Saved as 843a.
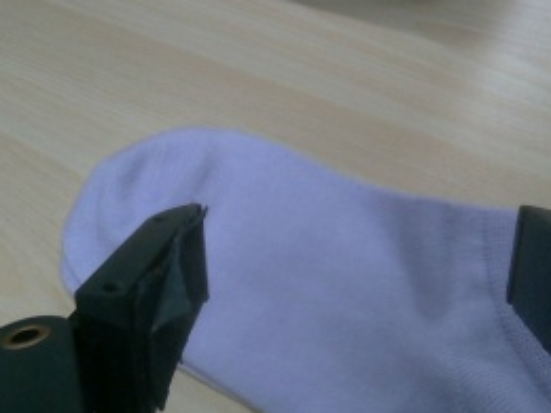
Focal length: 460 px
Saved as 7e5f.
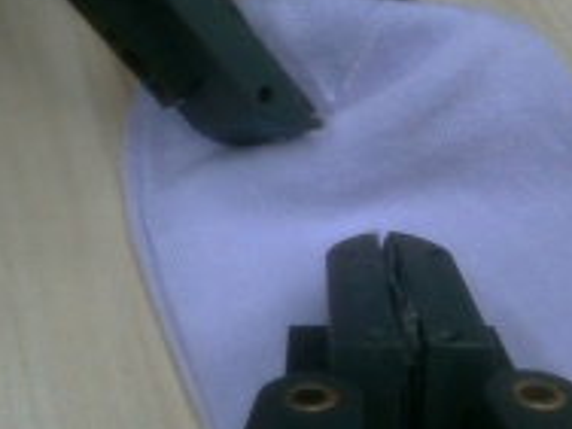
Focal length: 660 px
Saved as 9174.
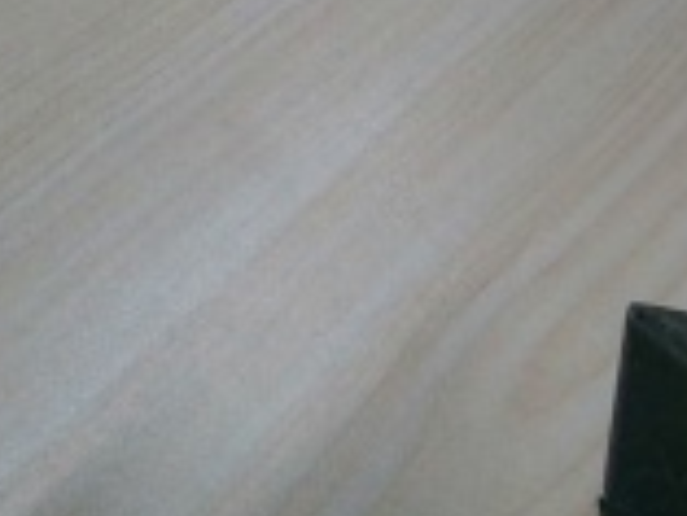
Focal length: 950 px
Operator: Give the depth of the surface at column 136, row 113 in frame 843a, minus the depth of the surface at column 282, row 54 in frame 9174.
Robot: 0.054 m
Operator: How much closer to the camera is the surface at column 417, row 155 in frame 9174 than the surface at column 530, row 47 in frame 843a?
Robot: 0.043 m
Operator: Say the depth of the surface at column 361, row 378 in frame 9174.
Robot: 0.134 m
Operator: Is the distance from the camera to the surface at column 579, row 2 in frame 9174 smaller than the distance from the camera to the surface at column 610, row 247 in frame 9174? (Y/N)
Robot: N
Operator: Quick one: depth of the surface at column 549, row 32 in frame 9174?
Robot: 0.173 m
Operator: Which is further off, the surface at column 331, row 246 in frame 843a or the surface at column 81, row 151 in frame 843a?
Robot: The surface at column 81, row 151 in frame 843a
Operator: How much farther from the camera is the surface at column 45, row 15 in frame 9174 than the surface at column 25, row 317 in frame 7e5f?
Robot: 0.037 m
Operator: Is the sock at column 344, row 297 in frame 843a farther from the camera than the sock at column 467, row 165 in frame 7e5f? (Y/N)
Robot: Y
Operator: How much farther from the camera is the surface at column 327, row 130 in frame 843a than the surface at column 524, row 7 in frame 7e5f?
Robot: 0.048 m
